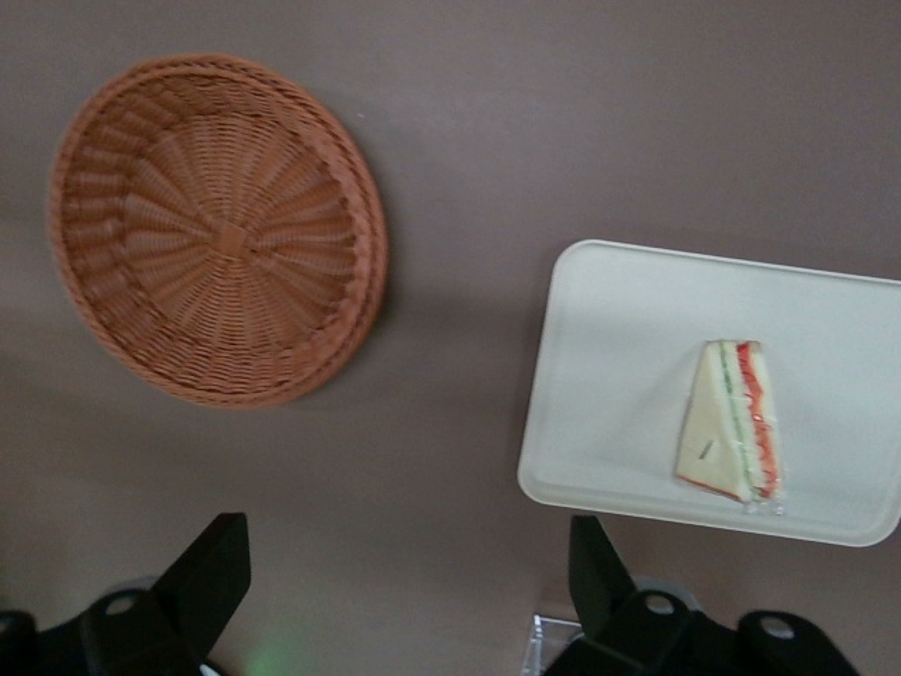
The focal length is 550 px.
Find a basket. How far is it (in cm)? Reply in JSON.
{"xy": [217, 221], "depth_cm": 48.9}
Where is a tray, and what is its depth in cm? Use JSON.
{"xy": [634, 310], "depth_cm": 50.0}
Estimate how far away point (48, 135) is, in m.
0.494
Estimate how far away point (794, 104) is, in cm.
44.9
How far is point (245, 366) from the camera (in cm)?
51.4
